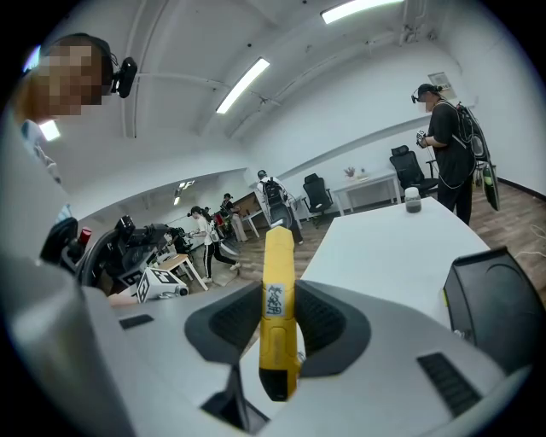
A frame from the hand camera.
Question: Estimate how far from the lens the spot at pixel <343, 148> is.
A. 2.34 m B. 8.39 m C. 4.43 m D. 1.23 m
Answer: A. 2.34 m

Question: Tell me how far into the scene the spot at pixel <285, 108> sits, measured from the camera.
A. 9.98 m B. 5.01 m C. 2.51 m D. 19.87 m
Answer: C. 2.51 m

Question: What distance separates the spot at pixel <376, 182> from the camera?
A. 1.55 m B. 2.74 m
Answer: A. 1.55 m

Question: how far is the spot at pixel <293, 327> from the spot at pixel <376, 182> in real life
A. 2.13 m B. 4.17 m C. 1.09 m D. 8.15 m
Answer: A. 2.13 m

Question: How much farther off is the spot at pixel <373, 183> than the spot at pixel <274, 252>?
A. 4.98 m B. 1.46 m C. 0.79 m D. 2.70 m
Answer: B. 1.46 m

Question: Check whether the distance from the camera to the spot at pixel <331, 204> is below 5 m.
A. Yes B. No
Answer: A. Yes

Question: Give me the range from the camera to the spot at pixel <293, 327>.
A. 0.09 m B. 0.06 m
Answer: A. 0.09 m

